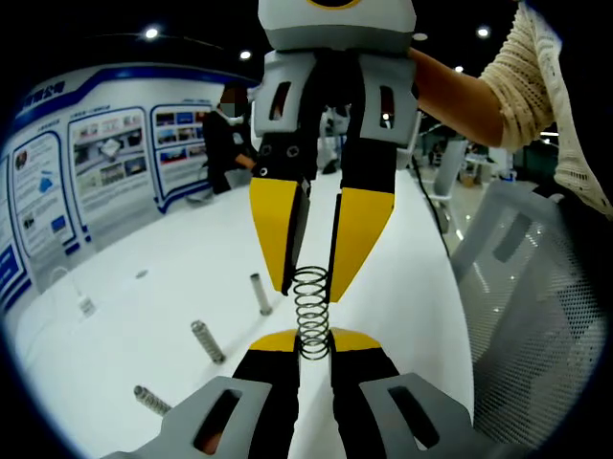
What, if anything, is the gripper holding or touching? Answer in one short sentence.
The gripper is touching a thin metal coil spring.
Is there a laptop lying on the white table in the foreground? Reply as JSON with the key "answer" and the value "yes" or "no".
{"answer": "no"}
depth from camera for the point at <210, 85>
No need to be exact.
202cm.
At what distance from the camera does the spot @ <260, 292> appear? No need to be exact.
22cm.
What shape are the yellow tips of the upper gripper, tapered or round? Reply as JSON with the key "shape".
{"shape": "tapered"}
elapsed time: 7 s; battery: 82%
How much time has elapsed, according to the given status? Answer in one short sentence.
The elapsed time is 7 seconds.
